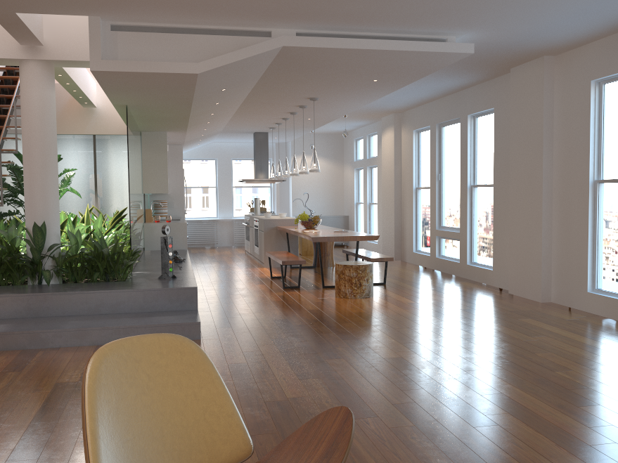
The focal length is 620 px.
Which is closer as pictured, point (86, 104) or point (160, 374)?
point (160, 374)

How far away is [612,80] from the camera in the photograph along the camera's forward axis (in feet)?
19.9

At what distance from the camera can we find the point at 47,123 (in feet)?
20.2

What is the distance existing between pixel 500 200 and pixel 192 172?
8993mm

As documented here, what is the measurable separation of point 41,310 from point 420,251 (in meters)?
6.78

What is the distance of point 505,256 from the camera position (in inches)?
312

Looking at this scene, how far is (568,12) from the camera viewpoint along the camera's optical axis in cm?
519

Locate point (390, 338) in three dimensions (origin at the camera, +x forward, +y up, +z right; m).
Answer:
(5.28, -0.91, 0.69)

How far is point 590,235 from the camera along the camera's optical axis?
6335 mm

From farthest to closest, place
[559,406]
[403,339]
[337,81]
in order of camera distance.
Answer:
[337,81] → [403,339] → [559,406]

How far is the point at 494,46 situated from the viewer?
635cm

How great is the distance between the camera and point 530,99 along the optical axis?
7.07 metres

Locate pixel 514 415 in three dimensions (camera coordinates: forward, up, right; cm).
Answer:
(343, -101, 113)

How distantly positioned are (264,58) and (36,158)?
246 cm

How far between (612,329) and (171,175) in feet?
29.5

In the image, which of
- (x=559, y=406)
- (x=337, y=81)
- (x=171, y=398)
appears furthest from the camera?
(x=337, y=81)

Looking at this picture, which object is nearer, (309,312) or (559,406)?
(559,406)

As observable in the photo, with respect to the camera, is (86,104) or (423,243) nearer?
(86,104)

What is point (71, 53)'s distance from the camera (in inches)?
241

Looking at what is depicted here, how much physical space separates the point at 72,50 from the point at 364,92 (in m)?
3.54

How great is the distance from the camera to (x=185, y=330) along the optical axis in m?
5.30

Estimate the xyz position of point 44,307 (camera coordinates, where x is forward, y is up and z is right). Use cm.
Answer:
(561, -69, -239)

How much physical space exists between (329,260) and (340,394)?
6819 millimetres
